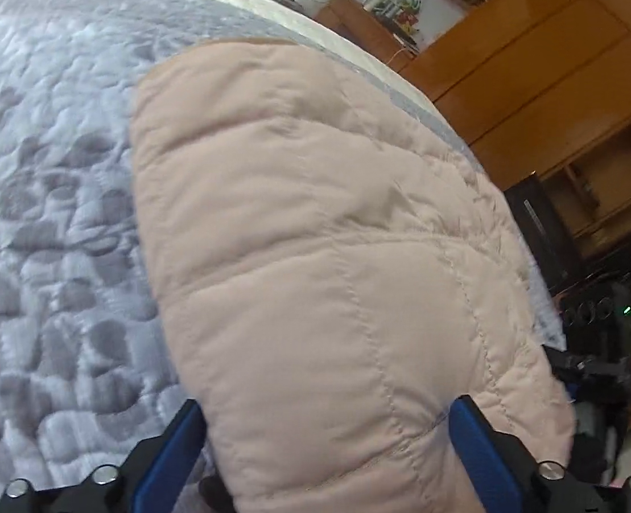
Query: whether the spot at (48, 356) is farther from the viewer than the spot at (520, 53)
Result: No.
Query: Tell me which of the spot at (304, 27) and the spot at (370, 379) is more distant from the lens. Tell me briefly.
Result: My answer is the spot at (304, 27).
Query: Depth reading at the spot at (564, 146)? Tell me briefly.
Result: Somewhere near 132cm.
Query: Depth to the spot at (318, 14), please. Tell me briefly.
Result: 246cm or so.
